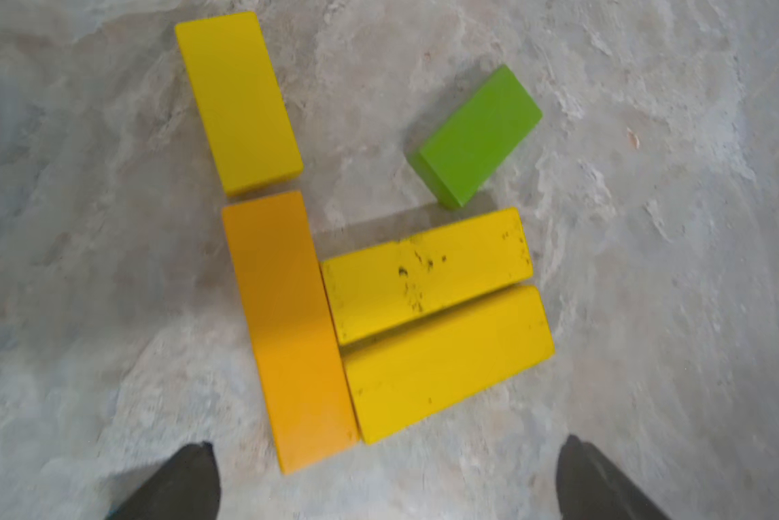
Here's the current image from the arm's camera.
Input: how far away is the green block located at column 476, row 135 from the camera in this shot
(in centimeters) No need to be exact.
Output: 20 centimeters
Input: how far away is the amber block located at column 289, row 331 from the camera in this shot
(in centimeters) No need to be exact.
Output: 16 centimeters
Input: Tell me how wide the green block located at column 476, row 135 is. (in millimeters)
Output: 31 millimeters
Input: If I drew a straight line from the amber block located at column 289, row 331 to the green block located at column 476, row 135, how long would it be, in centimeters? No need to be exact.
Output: 11 centimeters
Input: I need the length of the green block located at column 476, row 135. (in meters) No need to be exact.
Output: 0.06 meters
